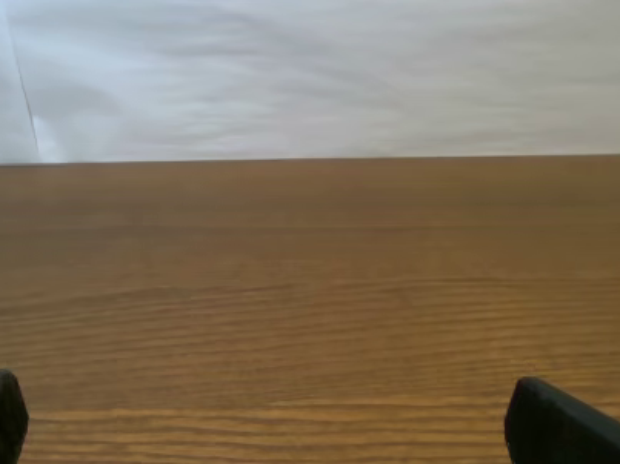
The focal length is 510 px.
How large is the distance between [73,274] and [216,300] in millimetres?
130

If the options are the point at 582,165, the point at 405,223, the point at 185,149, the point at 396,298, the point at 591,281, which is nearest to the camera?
the point at 396,298

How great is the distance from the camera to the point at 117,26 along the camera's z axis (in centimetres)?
53.0

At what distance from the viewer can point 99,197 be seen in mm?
527

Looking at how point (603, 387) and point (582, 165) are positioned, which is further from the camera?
point (582, 165)

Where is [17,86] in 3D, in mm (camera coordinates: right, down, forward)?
(-333, -166, 547)

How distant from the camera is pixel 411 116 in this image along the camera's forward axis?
62.8 centimetres

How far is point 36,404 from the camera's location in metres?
0.29

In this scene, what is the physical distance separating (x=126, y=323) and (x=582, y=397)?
0.31 metres

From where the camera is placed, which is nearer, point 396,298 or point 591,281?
point 396,298

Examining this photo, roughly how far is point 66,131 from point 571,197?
0.58m

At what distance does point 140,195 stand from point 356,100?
0.27 meters

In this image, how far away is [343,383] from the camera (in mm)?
329

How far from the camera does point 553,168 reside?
2.115 feet

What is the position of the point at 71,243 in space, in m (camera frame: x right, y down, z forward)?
(-0.222, 0.011, 0.449)

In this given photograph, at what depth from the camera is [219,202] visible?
1.747 ft

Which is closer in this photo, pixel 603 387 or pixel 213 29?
pixel 603 387

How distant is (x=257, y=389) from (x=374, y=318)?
0.11 metres

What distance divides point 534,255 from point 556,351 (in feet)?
0.41

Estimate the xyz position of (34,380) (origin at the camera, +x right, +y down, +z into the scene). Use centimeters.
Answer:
(-18.1, 9.8, 31.2)

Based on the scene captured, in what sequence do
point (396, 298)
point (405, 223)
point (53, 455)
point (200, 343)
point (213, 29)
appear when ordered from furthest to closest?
point (213, 29) > point (405, 223) > point (396, 298) > point (200, 343) > point (53, 455)

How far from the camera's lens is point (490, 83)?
618 millimetres

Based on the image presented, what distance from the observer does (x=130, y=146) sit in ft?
1.97
